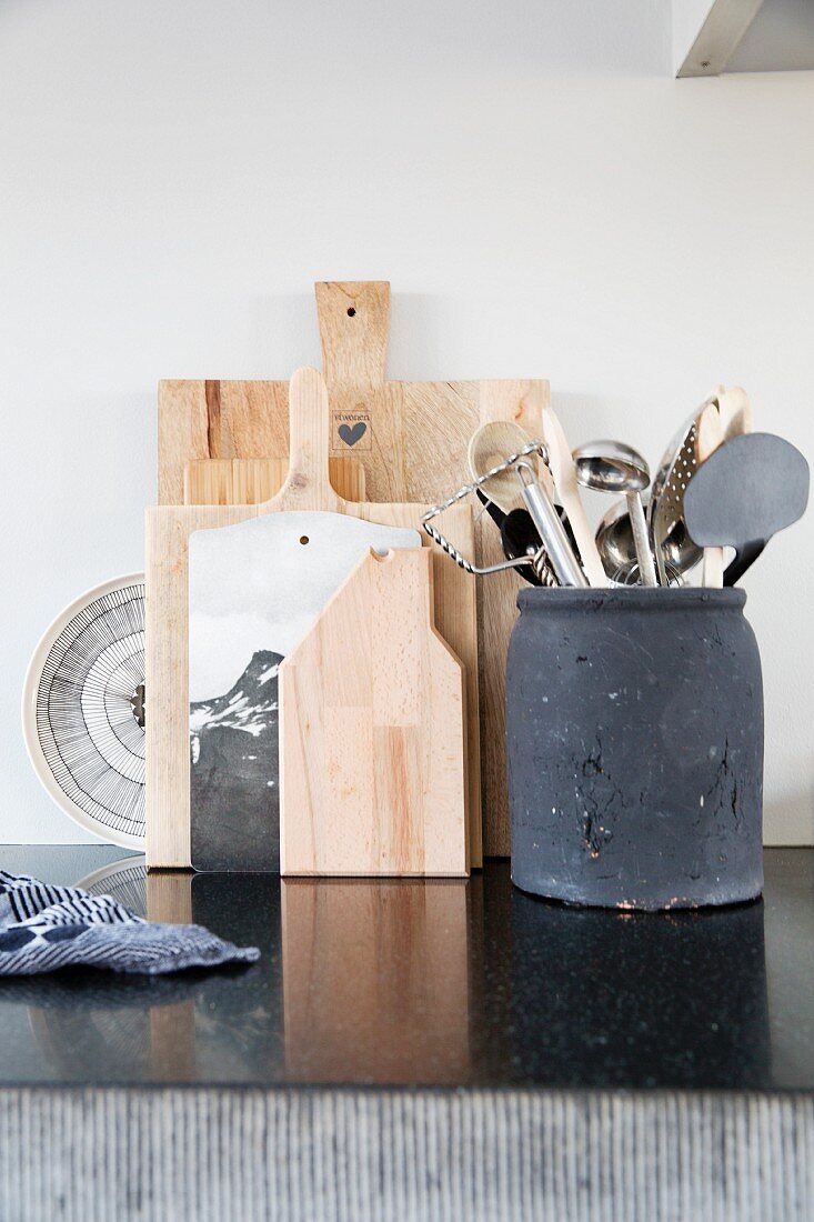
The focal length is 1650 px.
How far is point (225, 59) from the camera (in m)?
1.443
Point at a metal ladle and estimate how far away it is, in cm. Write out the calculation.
Pixel: (620, 479)
Endpoints: (598, 441), (657, 583)
Span in pixels = √((657 - 598)² + (583 - 441)²) = 154 px
Real span ≈ 11.1 cm
Distance = focal length · real span / span in pixels = 1650 · 11.1 / 154 = 118.9 cm
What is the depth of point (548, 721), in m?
1.157
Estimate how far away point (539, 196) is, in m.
1.432
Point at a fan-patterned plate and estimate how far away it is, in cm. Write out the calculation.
Pixel: (93, 710)
Endpoints: (93, 590), (98, 834)
Span in pixels = √((98 - 93)² + (834 - 590)²) = 244 px
Real span ≈ 20.8 cm
Distance = focal length · real span / span in pixels = 1650 · 20.8 / 244 = 140.7 cm
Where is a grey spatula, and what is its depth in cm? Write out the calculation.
Pixel: (745, 497)
Endpoints: (710, 547), (786, 441)
Span in pixels = √((786 - 710)² + (547 - 441)²) = 130 px
Real span ≈ 9.1 cm
Distance = focal length · real span / span in pixels = 1650 · 9.1 / 130 = 115.5 cm
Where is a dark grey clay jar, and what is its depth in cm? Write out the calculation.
Pixel: (635, 748)
Endpoints: (621, 589), (651, 907)
Span in pixels = √((651 - 621)² + (907 - 589)²) = 319 px
Real span ≈ 22.0 cm
Distance = focal length · real span / span in pixels = 1650 · 22.0 / 319 = 113.8 cm
